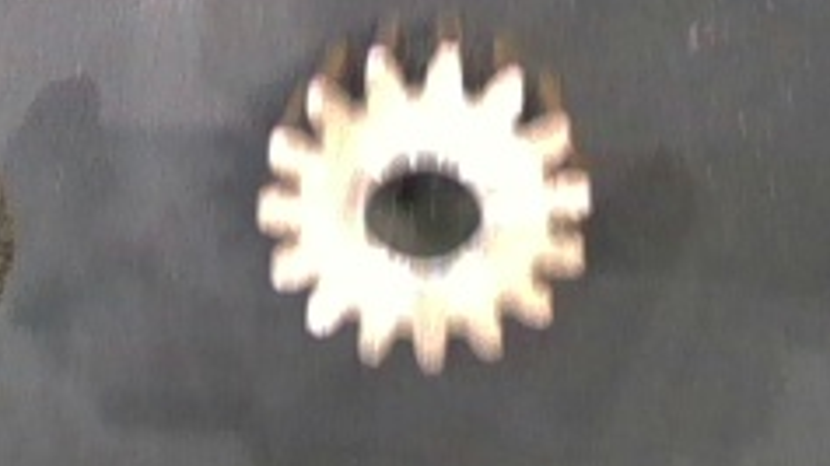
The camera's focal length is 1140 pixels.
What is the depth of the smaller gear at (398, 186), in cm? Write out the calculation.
Physical size ≈ 4.0 cm
Opposite edges: (288, 120), (552, 279)
Size in the image = √((552 - 288)² + (279 - 120)²) = 308 px
Depth = focal length · physical size / size in the image = 1140 · 4.0 / 308 = 14.8 cm
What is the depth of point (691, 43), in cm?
15.6
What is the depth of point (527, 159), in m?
0.14
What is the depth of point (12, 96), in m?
0.17
